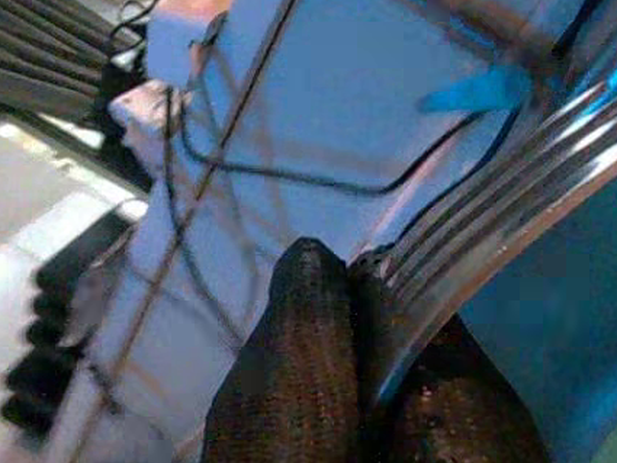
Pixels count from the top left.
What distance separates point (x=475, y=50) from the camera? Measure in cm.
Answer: roughly 41.6 cm
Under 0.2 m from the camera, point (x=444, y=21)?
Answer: no
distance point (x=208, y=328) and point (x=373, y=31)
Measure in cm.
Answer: roughly 36.2 cm
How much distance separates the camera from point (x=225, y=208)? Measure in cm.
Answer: roughly 55.7 cm
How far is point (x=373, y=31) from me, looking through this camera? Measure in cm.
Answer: roughly 44.3 cm
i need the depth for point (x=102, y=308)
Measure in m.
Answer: roughly 0.633 m
